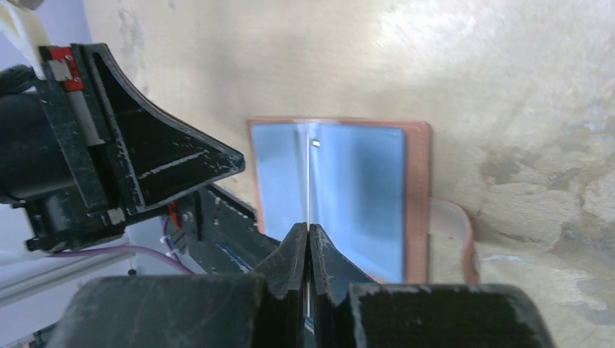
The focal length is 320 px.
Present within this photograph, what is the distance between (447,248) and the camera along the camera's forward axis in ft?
0.560

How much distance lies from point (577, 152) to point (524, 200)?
0.028 m

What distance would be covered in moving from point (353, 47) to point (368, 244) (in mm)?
119

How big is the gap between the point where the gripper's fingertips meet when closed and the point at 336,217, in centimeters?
6.9

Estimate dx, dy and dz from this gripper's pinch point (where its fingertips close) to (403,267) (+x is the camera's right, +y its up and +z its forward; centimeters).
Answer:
(5.6, -2.7, 3.9)

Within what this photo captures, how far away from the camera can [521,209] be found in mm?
140

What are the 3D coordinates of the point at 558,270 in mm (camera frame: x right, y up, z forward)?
(107, -40, 136)

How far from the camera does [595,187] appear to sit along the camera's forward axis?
4.71 inches

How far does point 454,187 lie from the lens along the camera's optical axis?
0.522 feet

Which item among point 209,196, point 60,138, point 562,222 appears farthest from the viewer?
point 209,196

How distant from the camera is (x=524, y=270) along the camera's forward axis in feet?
0.478

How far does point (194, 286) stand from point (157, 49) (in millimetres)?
403

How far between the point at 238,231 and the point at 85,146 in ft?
0.619

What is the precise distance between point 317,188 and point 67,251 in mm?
319

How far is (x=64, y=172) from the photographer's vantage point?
0.562 ft

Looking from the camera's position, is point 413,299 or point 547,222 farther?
point 547,222

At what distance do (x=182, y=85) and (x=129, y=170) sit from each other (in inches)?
7.25

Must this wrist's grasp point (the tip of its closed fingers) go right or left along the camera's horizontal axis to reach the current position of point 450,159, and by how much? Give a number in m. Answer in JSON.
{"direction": "right", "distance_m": 0.070}

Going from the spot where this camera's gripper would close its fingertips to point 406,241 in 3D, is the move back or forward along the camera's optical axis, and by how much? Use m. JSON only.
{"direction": "forward", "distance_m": 0.036}

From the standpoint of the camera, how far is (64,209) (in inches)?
13.07

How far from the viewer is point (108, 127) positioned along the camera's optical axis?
0.565ft

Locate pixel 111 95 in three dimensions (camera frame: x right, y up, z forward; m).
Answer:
(-0.113, 0.046, 0.174)

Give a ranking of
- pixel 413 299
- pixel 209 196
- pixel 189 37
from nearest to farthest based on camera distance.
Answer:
pixel 413 299 → pixel 189 37 → pixel 209 196

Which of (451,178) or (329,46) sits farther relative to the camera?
(329,46)

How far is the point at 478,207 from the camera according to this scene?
153 millimetres

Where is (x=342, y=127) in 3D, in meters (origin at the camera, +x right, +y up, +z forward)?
(0.018, 0.032, 0.194)

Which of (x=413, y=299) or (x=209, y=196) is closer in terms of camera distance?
(x=413, y=299)
